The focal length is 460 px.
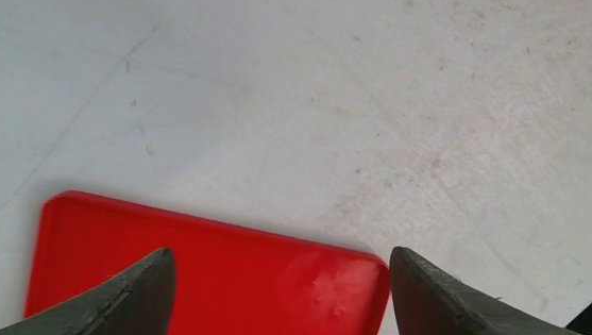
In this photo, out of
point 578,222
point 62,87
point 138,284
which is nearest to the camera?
point 138,284

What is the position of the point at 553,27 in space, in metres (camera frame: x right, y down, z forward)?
(0.149, -0.081, 0.272)

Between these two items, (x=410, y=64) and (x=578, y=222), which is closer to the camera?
(x=410, y=64)

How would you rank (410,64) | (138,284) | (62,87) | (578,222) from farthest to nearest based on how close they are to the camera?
(578,222) > (410,64) > (62,87) > (138,284)

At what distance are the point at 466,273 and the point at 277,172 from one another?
13.6 cm

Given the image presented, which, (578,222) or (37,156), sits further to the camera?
(578,222)

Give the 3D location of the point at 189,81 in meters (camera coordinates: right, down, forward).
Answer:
(-0.058, -0.046, 0.251)

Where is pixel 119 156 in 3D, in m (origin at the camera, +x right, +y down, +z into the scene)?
(-0.097, -0.006, 0.251)

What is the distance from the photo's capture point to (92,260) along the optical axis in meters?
0.255

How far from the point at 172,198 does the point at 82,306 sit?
0.548 feet

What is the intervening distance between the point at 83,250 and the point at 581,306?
318mm

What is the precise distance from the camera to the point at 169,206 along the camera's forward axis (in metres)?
0.257

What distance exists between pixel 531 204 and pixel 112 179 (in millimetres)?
252

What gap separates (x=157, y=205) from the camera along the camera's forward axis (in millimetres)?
256

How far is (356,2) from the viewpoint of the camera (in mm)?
257

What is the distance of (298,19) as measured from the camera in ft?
0.833

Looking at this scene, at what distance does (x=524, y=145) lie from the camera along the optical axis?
10.98 inches

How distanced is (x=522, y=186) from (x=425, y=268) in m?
0.196

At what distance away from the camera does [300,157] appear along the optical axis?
263mm

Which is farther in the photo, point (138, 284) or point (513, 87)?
point (513, 87)

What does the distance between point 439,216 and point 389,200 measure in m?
0.034

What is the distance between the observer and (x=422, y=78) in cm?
26.6

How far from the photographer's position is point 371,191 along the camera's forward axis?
27.1cm
